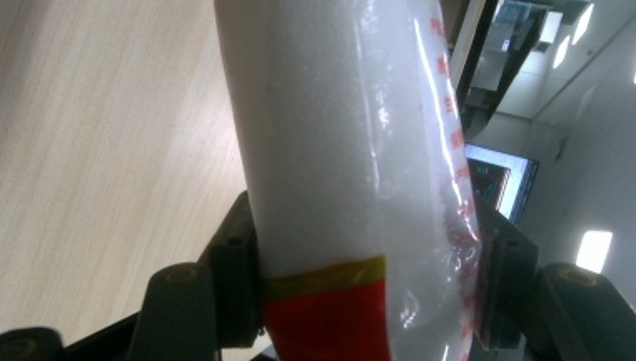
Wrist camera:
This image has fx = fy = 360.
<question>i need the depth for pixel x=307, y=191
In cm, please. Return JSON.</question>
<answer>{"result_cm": 7.2}</answer>
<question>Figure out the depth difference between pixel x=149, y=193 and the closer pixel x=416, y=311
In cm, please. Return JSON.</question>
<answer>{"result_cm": 17.2}</answer>
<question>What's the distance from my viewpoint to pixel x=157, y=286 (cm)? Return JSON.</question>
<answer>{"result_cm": 6.6}</answer>
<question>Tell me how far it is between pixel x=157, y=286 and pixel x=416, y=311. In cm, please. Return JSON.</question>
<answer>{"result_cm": 5.2}</answer>
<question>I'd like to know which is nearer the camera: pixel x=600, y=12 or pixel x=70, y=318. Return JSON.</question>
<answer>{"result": "pixel x=70, y=318"}</answer>
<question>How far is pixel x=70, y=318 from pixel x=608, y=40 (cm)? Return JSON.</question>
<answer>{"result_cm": 508.0}</answer>
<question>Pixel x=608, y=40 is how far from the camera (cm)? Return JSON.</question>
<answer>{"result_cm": 381.5}</answer>
